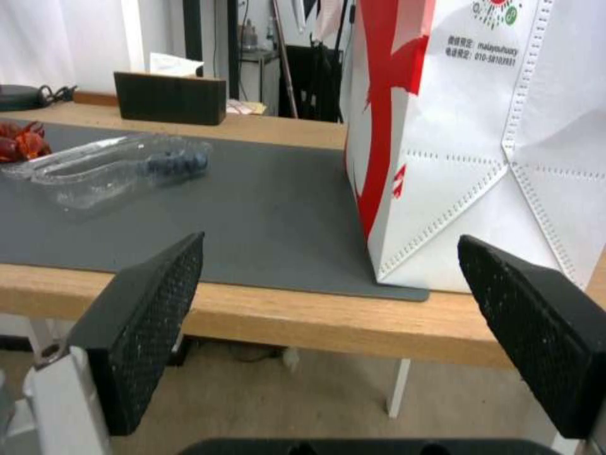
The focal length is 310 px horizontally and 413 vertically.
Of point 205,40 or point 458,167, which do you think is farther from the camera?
point 205,40

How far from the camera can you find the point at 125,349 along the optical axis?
0.071 meters

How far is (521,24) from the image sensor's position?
0.219 meters

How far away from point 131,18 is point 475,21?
0.849 metres

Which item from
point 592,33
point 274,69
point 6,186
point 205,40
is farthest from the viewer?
point 274,69

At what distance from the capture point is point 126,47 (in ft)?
2.570

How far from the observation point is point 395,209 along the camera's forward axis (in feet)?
0.854

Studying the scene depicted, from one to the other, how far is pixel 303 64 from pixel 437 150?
2.598m

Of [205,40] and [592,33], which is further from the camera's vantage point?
[205,40]

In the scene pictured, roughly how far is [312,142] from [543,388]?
2.049 ft

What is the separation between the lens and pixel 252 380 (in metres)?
1.167

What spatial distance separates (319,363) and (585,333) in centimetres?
125.0

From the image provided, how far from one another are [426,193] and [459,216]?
3.5 centimetres

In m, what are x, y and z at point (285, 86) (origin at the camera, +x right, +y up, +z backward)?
(-0.174, 0.926, -2.669)

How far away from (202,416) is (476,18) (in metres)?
1.125

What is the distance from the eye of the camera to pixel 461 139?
24.4cm

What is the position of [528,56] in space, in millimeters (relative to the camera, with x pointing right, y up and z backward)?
(164, 95, -225)

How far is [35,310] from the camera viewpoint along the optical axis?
25.7 cm

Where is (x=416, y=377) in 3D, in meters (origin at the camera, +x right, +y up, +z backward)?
(0.450, -0.453, -1.241)

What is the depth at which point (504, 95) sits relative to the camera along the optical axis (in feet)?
0.768

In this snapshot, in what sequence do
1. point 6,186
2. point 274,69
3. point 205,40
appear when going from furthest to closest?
point 274,69 → point 205,40 → point 6,186

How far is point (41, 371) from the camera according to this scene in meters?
0.062

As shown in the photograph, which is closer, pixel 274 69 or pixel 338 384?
pixel 338 384
